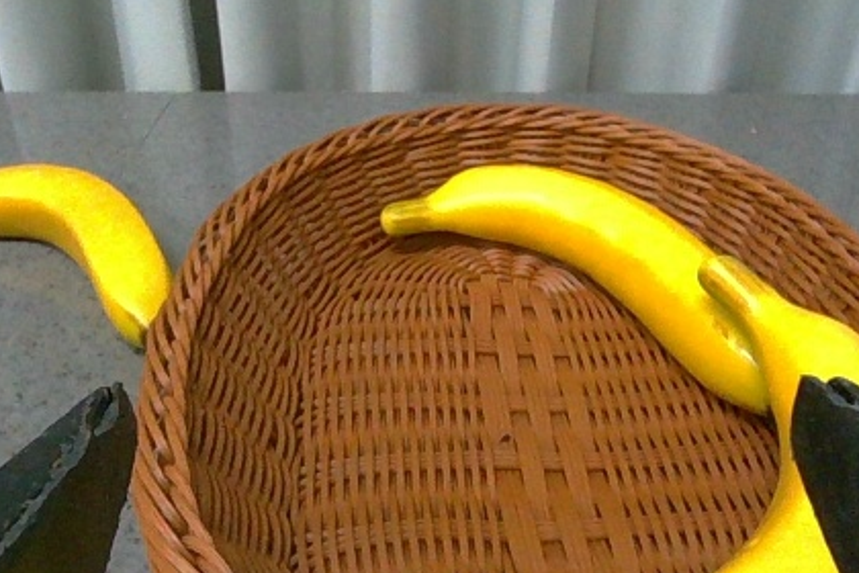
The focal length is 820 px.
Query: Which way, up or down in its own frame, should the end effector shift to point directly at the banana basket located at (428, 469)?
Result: To aim directly at the banana basket located at (428, 469), the end effector must shift, in its own frame, down.
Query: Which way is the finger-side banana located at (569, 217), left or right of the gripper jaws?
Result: Going by the photo, right.
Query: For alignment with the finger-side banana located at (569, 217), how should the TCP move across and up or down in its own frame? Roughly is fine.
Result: The gripper should go 3 inches to the right and 5 inches down.
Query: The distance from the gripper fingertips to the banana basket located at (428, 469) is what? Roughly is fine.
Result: Estimated at 8 inches.
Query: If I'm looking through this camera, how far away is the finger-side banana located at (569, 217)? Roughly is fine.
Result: Roughly 15 inches from the viewpoint.
